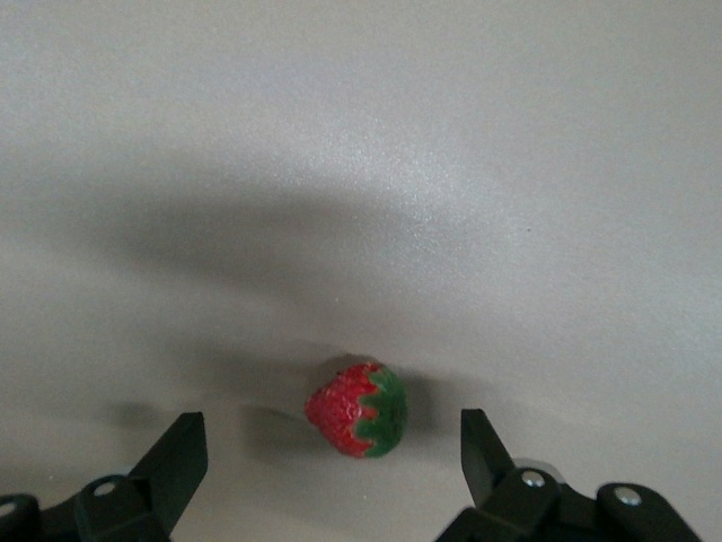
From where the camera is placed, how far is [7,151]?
0.142 metres

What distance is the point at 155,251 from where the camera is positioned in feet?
0.492

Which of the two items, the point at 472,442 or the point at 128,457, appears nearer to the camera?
the point at 472,442

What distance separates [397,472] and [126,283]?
12.1cm

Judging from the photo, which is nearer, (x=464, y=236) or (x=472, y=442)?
(x=472, y=442)

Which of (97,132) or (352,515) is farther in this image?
(352,515)

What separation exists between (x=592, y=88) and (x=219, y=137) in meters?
0.132

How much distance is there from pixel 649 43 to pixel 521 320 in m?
0.108

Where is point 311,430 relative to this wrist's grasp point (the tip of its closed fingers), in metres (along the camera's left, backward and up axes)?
(0.009, 0.000, 0.001)

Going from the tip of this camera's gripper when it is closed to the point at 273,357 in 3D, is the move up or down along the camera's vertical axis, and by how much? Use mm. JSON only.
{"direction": "up", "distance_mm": 29}

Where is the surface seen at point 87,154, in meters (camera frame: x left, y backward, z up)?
(0.092, -0.144, 0.039)

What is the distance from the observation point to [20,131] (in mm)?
142

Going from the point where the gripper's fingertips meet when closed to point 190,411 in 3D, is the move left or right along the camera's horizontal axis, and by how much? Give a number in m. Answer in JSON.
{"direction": "left", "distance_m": 0.053}

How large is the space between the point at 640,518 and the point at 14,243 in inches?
7.67

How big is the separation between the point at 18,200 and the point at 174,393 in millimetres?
83

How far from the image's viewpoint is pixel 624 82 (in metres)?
0.155

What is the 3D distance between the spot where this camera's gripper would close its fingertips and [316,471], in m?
0.017

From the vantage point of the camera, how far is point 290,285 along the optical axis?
0.509ft

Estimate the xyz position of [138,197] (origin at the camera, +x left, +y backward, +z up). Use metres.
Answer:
(0.076, -0.147, 0.026)

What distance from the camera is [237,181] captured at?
0.489 feet

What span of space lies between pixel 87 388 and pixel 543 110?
7.47 inches

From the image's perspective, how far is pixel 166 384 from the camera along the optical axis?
6.15 inches

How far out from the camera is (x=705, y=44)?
156mm

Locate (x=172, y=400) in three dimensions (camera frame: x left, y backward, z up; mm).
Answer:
(69, -157, -46)

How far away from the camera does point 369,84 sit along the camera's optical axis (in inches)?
5.84
